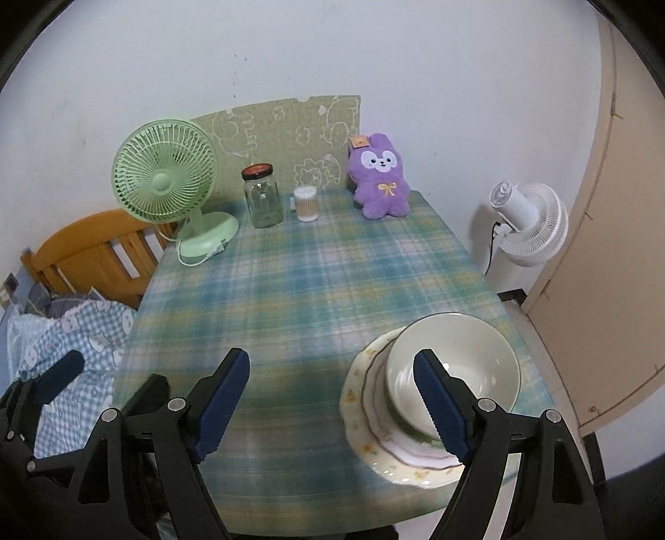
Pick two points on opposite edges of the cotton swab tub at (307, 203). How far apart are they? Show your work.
Real size: about 8.7 cm
Edge pixels: (304, 185), (307, 222)
Size in the image = sqrt((307 - 304)^2 + (222 - 185)^2) = 37 px
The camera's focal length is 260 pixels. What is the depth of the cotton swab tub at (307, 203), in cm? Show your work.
Distance = focal length * real size / size in the image = 260 * 8.7 / 37 = 61.1 cm
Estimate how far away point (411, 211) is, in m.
0.612
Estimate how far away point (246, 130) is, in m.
0.526
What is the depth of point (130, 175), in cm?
32.5
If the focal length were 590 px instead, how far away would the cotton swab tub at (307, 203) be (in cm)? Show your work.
Distance = focal length * real size / size in the image = 590 * 8.7 / 37 = 138.7 cm
